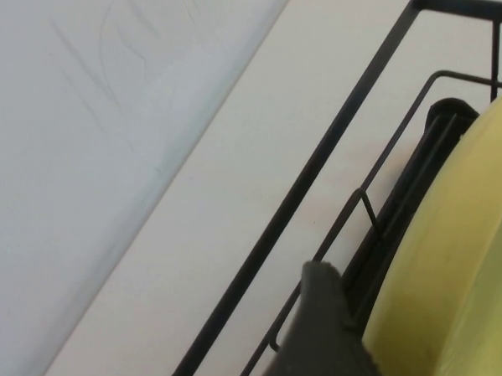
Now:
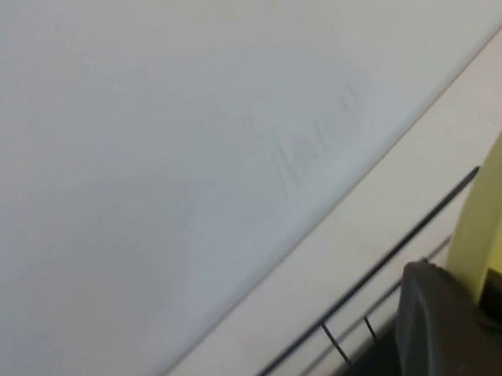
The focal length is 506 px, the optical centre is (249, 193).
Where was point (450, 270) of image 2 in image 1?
on the gripper
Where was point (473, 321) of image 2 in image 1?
on the gripper
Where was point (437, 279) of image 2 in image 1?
on the gripper
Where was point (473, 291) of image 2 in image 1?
on the gripper
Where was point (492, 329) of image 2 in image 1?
on the gripper
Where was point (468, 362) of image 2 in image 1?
on the gripper
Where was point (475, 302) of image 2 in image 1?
on the gripper
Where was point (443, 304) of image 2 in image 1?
on the gripper
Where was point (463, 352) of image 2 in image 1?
on the gripper
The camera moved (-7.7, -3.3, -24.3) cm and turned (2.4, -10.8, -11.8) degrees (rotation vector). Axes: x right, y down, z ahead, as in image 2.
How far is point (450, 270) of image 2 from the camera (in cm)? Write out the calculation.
In image 1: it moves with the camera, so can't triangulate
Estimated depth ≈ 10.7 cm
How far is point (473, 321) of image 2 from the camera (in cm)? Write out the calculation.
In image 1: it moves with the camera, so can't triangulate
Estimated depth ≈ 8.4 cm
